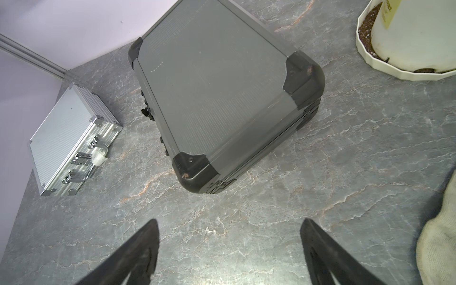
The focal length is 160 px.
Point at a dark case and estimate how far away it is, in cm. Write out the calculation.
Location: (214, 81)
Endpoints: (158, 129), (276, 34)
Size in pixels = √((276 − 158)² + (129 − 34)²) = 151 px
True size ≈ 20.2 cm
Depth = focal length × true size ÷ size in pixels = 160 × 20.2 ÷ 151 = 21.4 cm
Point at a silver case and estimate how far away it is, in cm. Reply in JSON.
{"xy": [66, 128], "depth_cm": 39.7}
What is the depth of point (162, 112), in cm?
24.0
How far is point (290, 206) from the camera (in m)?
0.24
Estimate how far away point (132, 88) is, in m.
0.45
